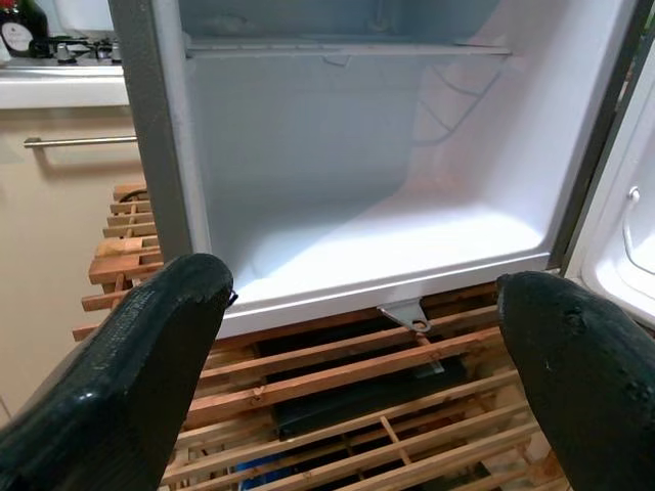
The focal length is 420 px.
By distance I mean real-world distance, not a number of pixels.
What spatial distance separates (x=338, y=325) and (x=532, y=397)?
0.310 m

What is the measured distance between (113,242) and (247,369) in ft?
0.892

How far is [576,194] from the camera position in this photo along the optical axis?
391mm

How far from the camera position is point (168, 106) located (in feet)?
0.848

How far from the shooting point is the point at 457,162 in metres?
0.545

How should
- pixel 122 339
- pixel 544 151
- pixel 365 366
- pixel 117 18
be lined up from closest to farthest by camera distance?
1. pixel 122 339
2. pixel 117 18
3. pixel 365 366
4. pixel 544 151

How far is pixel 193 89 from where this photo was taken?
278 millimetres

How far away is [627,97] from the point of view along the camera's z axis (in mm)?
331

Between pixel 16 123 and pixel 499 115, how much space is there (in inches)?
25.70

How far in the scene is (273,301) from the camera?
1.157ft

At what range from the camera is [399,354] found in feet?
1.171

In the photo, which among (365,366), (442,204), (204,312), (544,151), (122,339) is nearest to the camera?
(122,339)

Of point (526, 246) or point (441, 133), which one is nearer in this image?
point (526, 246)

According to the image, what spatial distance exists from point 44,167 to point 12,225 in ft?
0.364

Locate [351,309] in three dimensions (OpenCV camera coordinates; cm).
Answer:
(2.0, 6.3, 38.1)

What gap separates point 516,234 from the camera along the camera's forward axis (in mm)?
450

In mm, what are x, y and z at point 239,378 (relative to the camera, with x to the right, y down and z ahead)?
(-72, 111, 330)

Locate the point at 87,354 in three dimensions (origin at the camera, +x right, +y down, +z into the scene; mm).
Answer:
(-36, 17, 61)

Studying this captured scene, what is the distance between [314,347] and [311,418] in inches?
5.37

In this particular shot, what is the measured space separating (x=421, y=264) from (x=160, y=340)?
0.356 m

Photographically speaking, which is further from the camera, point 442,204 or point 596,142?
point 442,204

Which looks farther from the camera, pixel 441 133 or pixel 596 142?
pixel 441 133

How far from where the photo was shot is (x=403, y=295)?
39.5 cm
